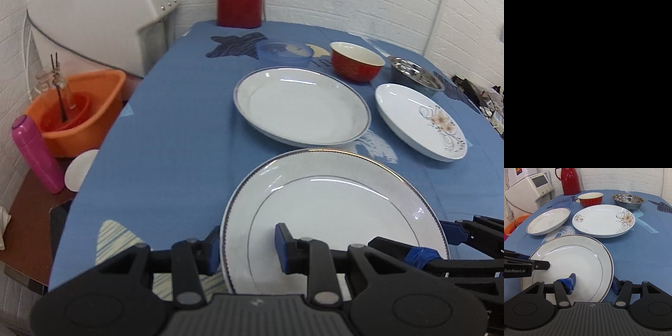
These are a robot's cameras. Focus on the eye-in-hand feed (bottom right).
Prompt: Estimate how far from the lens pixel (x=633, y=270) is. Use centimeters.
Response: 16.9 centimeters

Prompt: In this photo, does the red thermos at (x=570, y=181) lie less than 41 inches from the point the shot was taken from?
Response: Yes

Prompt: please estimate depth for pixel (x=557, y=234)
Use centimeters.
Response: 28.4 centimeters

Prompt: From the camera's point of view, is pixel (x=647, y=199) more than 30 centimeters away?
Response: Yes

